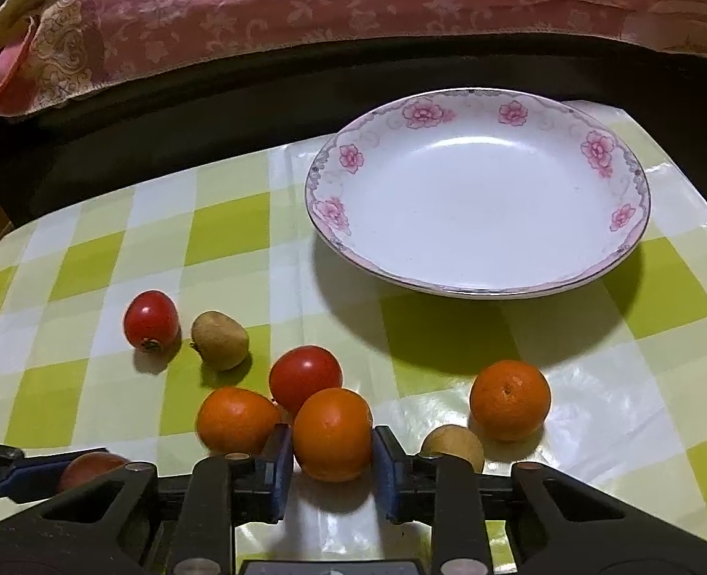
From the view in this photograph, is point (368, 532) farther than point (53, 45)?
No

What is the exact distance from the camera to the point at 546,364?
0.190m

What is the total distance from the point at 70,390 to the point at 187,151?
8.61 inches

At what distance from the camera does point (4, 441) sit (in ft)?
0.672

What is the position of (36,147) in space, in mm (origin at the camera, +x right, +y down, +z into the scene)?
(-304, -144, 350)

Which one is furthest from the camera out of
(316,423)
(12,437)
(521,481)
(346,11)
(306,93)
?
(306,93)

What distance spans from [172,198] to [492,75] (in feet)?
0.847

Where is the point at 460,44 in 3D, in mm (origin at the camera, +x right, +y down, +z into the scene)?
(80, -181, 298)

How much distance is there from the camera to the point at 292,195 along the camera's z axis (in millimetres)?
298

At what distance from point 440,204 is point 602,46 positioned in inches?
7.97

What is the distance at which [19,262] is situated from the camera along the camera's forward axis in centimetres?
31.4

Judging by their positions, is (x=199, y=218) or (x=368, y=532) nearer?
(x=368, y=532)

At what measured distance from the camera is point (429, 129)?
29.2cm

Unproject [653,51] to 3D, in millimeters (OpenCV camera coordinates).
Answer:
(241, -195, 272)

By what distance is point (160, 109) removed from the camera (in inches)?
12.89

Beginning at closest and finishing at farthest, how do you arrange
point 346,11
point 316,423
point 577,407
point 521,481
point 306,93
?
point 521,481, point 316,423, point 577,407, point 346,11, point 306,93

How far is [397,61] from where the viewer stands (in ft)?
1.000

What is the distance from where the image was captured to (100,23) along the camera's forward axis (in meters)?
0.286

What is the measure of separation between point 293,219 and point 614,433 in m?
0.217

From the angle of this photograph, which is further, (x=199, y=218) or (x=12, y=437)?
(x=199, y=218)

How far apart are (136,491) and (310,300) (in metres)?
0.171

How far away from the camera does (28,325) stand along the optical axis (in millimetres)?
265

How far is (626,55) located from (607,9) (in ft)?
0.132
